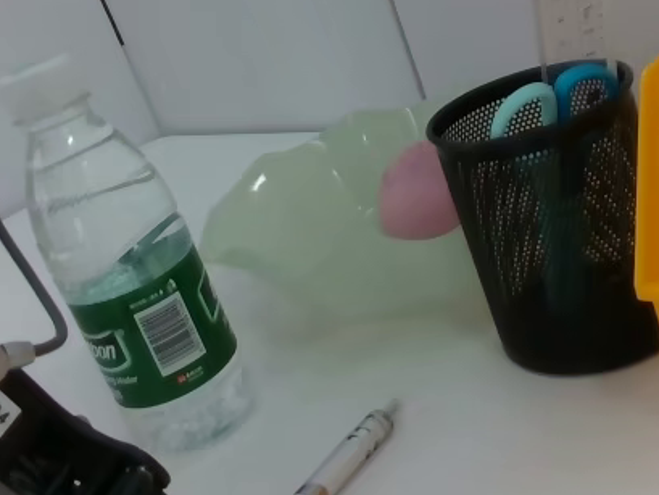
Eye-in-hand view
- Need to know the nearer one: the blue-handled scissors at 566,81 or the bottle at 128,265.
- the blue-handled scissors
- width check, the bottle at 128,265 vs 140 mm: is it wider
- no
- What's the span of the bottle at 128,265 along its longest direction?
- ~175 mm
